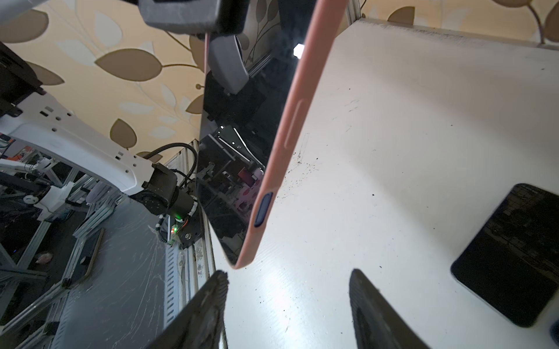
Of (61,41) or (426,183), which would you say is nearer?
(426,183)

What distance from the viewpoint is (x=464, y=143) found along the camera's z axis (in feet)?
1.02

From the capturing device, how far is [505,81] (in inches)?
13.23

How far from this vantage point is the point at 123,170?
1.181 feet

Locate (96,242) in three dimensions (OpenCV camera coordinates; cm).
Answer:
(-64.3, 23.0, 66.0)

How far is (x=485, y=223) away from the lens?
245mm

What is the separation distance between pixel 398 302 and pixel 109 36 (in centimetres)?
81.2

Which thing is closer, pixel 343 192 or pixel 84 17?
pixel 343 192

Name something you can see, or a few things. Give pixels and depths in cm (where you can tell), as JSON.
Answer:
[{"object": "bare white tabletop", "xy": [393, 135], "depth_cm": 37.7}, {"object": "black glass-fronted phone", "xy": [239, 145]}]

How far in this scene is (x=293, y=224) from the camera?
0.37m

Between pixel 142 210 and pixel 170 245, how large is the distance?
0.25 m

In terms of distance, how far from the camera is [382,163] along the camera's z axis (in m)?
0.36

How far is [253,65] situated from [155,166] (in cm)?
43.7

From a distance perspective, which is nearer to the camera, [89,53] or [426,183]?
[426,183]

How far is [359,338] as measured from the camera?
0.08 meters

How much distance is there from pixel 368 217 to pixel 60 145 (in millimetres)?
495

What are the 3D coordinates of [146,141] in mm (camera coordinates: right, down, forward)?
(-489, -95, 683)

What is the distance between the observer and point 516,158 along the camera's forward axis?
10.66 inches
